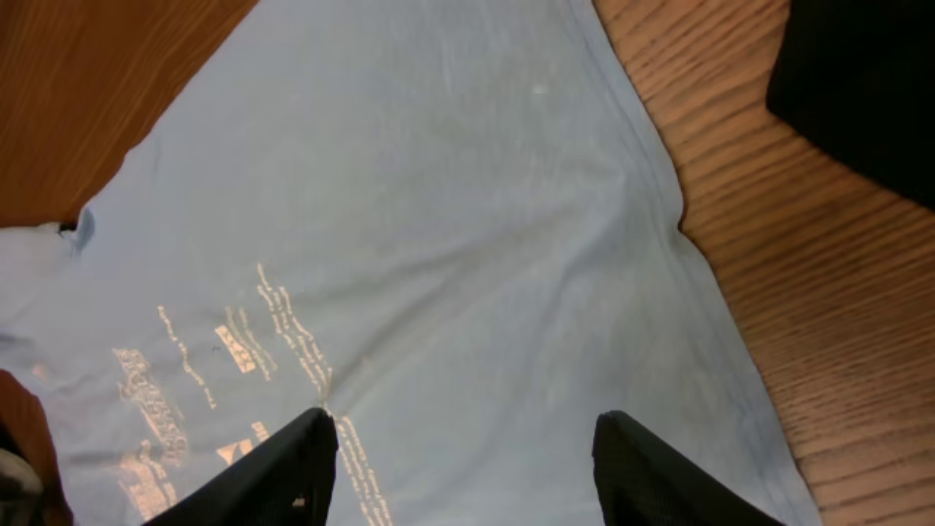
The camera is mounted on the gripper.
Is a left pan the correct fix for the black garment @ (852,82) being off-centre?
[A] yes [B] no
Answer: B
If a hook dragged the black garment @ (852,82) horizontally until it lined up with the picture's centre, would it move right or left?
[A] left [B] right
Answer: A
